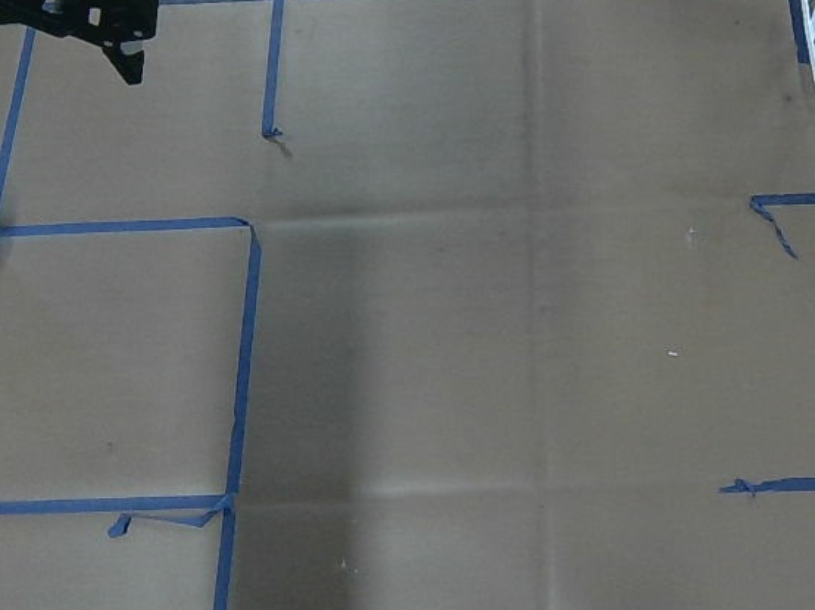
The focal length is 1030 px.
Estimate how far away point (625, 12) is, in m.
0.959
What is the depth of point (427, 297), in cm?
86.0
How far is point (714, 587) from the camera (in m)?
0.750
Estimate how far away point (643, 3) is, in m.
0.966
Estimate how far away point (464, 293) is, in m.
0.860
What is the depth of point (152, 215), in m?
0.903
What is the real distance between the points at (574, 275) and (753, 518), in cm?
23.7
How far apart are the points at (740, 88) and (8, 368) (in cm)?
67.4
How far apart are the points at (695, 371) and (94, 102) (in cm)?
59.7
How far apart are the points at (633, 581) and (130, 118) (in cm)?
59.9
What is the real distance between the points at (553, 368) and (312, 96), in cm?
34.1
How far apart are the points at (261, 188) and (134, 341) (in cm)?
16.8
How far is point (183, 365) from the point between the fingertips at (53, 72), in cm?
34.3
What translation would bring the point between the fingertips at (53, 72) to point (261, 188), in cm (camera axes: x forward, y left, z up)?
34.4, -2.9, -5.2
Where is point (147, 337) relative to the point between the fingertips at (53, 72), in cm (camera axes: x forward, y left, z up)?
29.5, 5.4, -17.8
